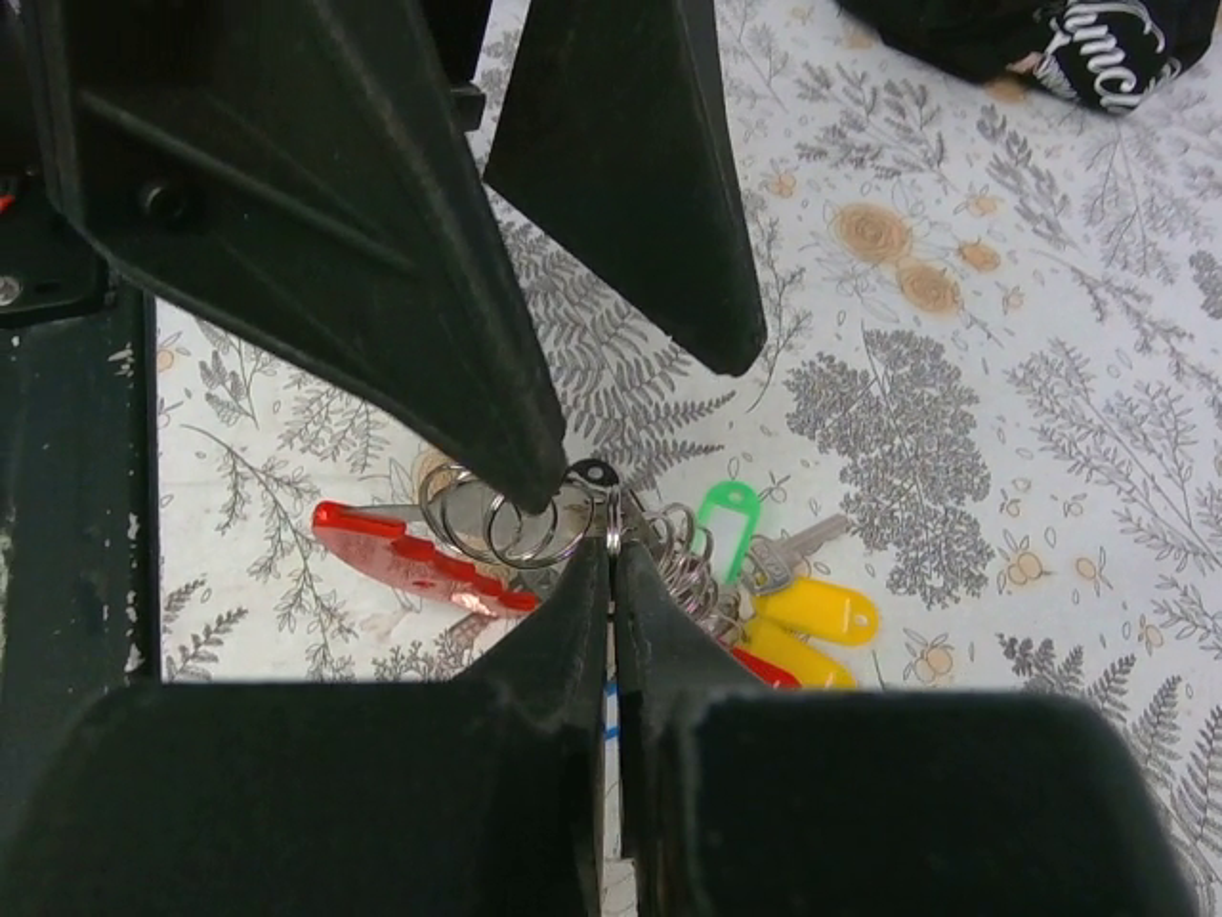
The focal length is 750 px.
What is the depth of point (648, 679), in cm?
8.1
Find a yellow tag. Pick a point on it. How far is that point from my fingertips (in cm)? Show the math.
Where the fingertips would meet: pixel (614, 560), depth: about 14.9 cm
Yellow tag: pixel (829, 612), depth: about 27.8 cm
Ahead = object depth - fingertip depth = 27.8 - 14.9 = 12.9 cm
Right of the fingertips: about 8.0 cm
Down from the fingertips: about 3.5 cm
Distance = sqrt(ahead^2 + right^2 + down^2) = sqrt(12.9^2 + 8.0^2 + 3.5^2) = 15.6 cm
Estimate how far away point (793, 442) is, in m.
0.314
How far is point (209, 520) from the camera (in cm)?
27.6
